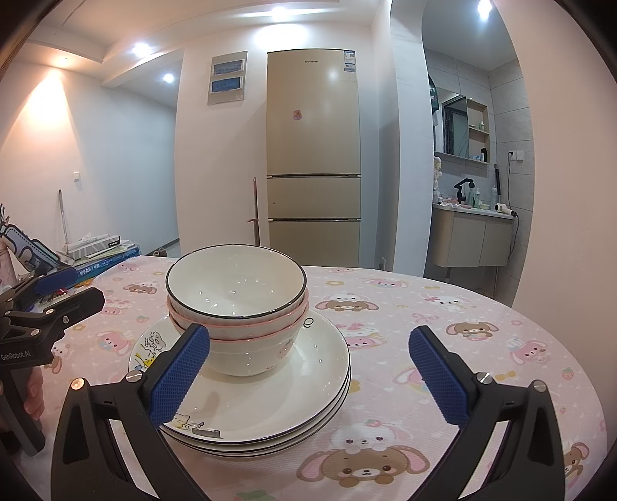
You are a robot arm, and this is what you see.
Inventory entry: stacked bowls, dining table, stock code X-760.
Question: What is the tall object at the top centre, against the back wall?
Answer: It is a beige refrigerator.

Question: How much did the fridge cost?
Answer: Can't tell from the photo.

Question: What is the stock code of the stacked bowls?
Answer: The stock code of the stacked bowls is X-760.

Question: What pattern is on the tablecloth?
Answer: It has cartoon animals, such as brown long-eared puppies, on a pale pink background.

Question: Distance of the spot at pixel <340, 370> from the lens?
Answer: 7.2 inches

